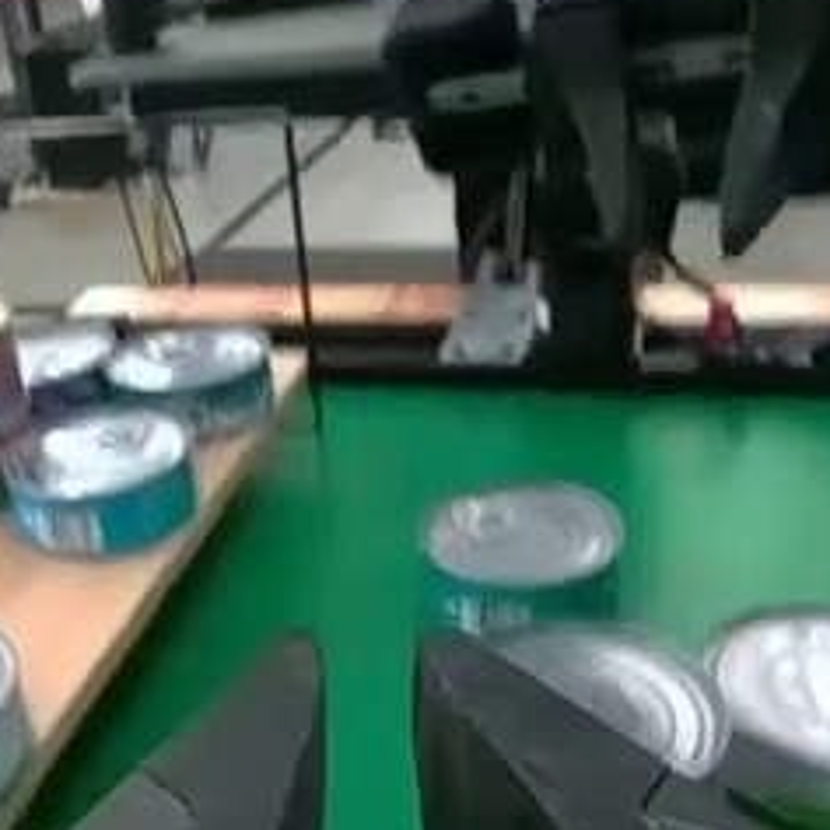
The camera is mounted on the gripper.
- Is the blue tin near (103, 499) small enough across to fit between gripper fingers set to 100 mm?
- yes
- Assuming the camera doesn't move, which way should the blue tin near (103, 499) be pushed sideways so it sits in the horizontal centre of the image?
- right
